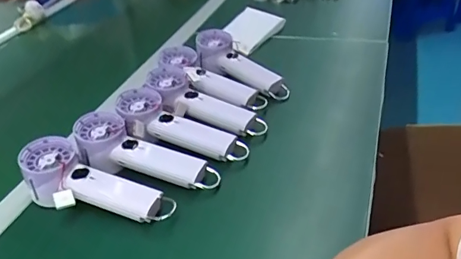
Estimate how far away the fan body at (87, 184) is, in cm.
50.2
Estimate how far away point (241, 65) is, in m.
0.682
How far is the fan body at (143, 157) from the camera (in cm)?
53.7
